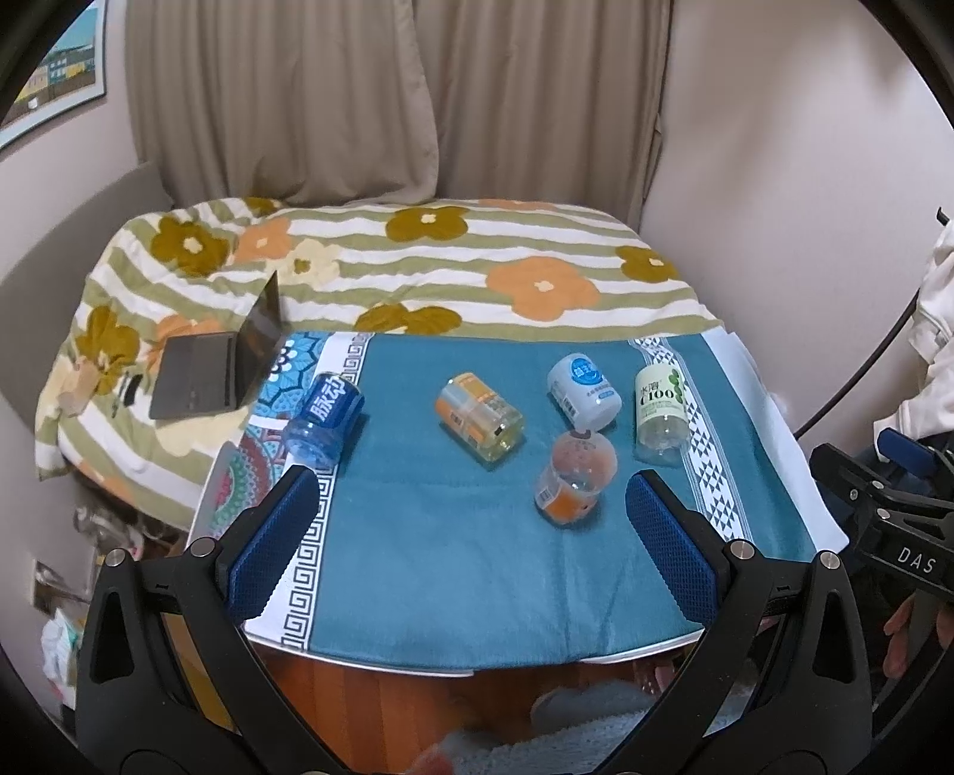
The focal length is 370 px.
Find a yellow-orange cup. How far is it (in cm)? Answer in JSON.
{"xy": [480, 418], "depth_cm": 34.8}
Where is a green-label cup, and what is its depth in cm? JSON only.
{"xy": [659, 408], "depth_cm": 36.0}
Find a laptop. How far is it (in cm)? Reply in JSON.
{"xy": [215, 370], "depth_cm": 68.4}
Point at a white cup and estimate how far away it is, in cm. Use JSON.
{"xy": [583, 391], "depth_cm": 37.5}
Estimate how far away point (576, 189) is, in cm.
140.6
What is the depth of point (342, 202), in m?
1.323
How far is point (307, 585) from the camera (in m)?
0.267
